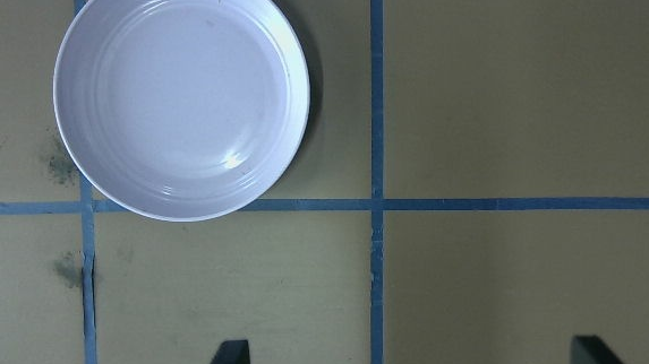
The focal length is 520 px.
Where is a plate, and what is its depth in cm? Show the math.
Position in the image: (182, 84)
Opposite edges: (53, 91), (308, 91)
Apparent size = 308 - 53 = 255 px
Actual size ≈ 19.5 cm
Depth = focal length · actual size / apparent size = 520 · 19.5 / 255 = 39.8 cm
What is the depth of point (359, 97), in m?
0.420
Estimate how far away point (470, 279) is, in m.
0.426
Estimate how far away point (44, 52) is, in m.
0.423
